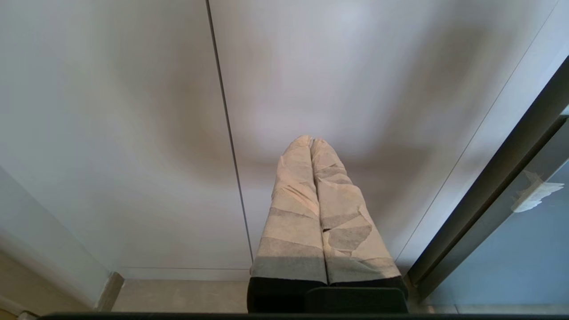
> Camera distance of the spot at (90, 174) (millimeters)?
About 607 mm from the camera.
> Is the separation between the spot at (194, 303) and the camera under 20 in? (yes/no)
no
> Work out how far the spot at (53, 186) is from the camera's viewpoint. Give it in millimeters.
Roughly 633 mm.
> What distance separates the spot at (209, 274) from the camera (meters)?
Maybe 1.026 m.
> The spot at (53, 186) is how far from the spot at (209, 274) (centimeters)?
About 57.9 cm, straight-line.
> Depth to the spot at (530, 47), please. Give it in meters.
Roughly 0.423 m from the viewpoint.
